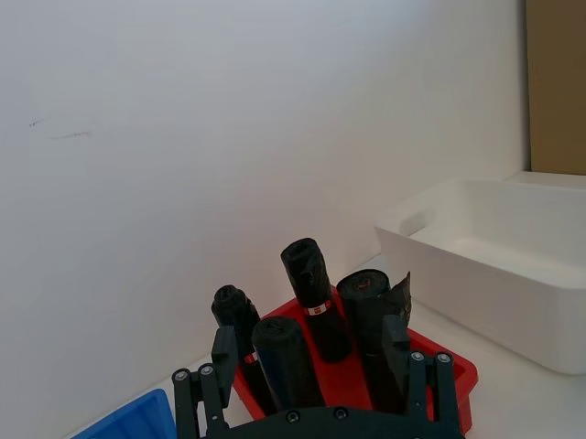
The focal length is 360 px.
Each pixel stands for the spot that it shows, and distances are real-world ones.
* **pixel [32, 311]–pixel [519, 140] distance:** 96.0 cm
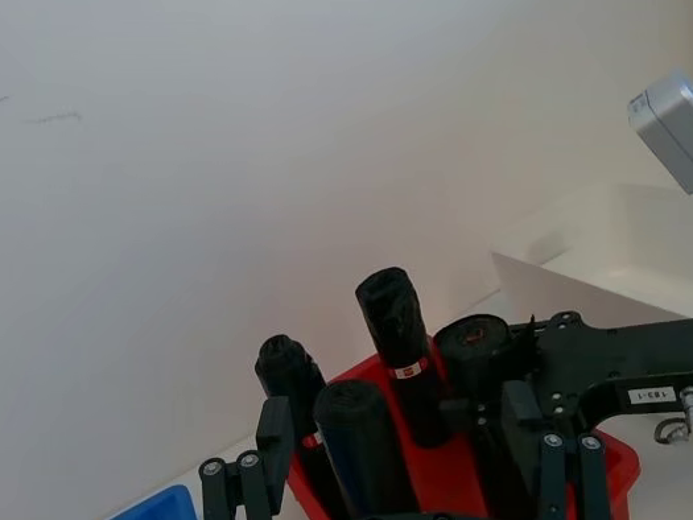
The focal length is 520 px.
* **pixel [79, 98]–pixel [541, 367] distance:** 40.2 cm
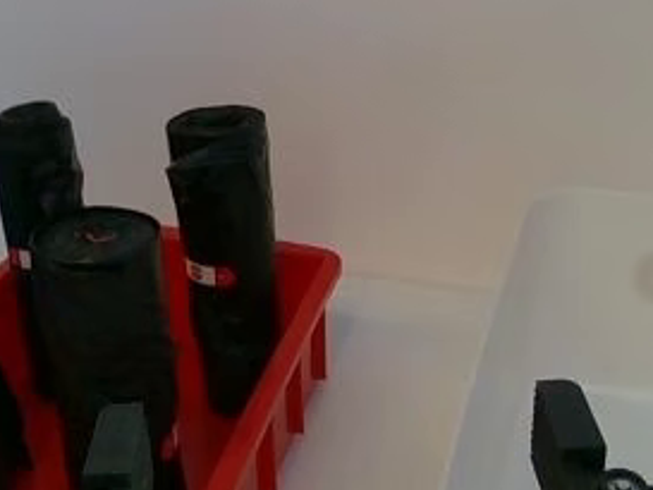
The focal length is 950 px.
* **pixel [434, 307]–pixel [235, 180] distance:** 21.2 cm
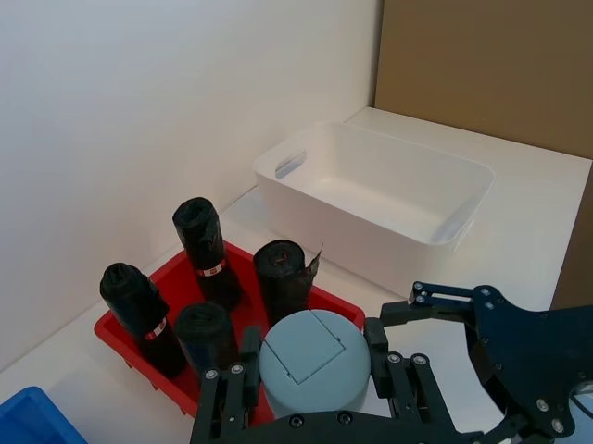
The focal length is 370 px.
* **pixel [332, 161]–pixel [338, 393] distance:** 53.7 cm
